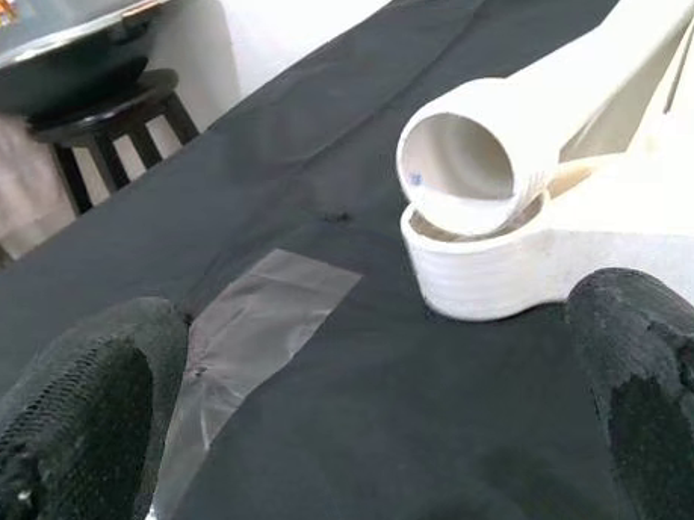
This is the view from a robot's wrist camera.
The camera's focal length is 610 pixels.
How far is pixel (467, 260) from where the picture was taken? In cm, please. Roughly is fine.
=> 23 centimeters
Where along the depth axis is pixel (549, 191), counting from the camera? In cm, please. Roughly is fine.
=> 24 centimeters
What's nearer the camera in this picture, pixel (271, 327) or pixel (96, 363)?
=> Pixel (96, 363)
